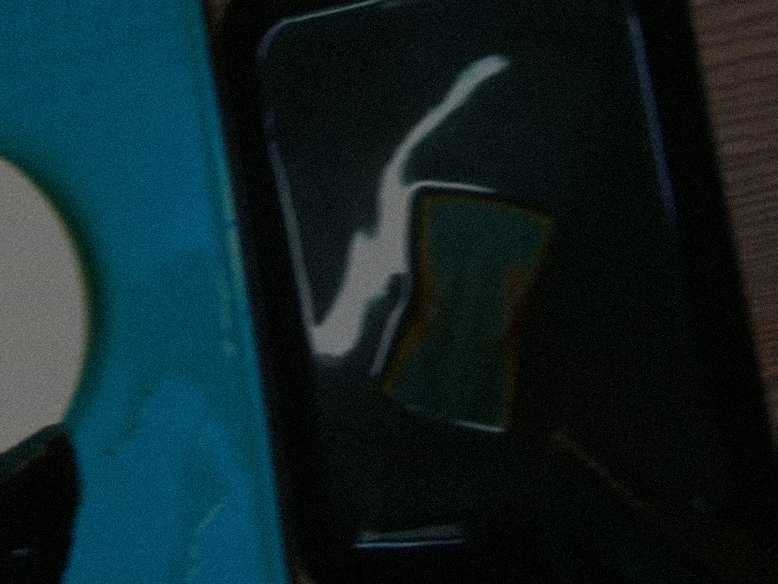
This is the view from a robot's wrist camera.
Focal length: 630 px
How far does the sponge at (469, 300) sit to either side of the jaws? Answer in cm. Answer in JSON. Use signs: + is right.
{"right_cm": 6.6}
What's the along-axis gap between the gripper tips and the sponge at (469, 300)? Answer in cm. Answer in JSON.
{"result_cm": 15.6}
